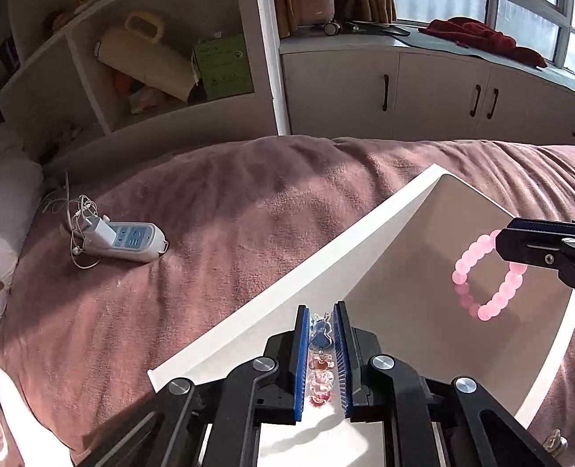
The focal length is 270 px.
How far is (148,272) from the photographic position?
32.7 cm

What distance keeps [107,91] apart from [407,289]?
687 millimetres

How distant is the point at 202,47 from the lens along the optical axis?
377 millimetres

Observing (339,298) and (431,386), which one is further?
(339,298)

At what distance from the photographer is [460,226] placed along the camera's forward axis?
8.98 inches

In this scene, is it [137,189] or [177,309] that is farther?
[137,189]

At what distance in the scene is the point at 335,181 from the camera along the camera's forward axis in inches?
14.13

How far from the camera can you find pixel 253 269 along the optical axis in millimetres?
295

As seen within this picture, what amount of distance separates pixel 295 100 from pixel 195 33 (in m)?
0.448

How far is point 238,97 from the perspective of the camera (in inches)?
18.03

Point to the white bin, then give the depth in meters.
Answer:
(269, 297), 0.167 meters

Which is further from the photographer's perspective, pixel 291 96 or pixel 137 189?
pixel 291 96

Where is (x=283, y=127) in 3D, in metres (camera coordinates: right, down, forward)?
(-0.014, -0.261, 0.638)

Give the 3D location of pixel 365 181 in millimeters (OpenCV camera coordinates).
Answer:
(104, -71, 354)

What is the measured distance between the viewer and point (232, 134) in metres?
0.517

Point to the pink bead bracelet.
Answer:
(488, 277)

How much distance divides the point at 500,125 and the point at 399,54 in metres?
0.518

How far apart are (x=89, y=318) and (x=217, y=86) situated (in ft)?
1.438

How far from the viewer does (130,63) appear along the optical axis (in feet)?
1.330
